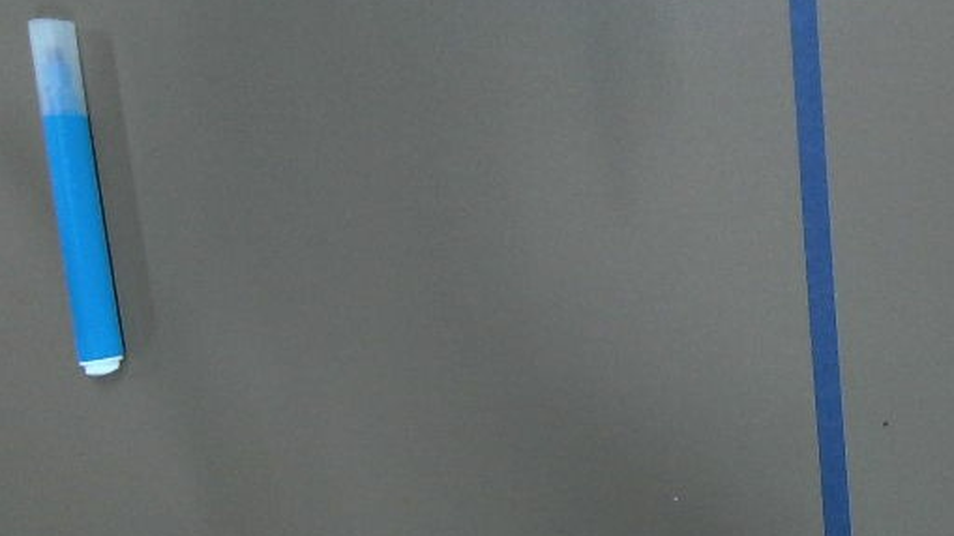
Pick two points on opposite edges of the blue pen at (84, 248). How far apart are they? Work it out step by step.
True span ≈ 13.3 cm
Edge pixels: (50, 19), (103, 373)
Span in the image = √((103 − 50)² + (373 − 19)²) = 358 px
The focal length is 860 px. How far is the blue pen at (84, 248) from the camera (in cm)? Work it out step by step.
Depth = focal length × true span / span in the image = 860 × 13.3 / 358 = 31.9 cm
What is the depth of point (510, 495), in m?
0.338
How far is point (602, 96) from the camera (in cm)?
32.6
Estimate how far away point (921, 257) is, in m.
0.326
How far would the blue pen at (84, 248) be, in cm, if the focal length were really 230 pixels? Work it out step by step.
Depth = focal length × true span / span in the image = 230 × 13.3 / 358 = 8.5 cm
